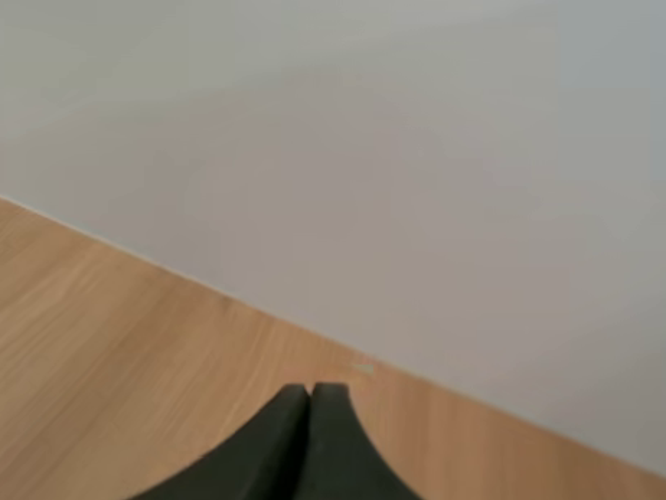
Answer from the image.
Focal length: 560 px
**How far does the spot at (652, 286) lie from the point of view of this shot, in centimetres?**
44.2cm

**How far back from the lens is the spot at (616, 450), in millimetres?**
534mm

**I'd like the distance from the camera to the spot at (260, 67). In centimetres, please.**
42.4cm

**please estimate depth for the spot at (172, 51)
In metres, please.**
0.434m

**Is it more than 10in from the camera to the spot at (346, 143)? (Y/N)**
Y

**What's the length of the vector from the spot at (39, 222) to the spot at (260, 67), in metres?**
0.269m

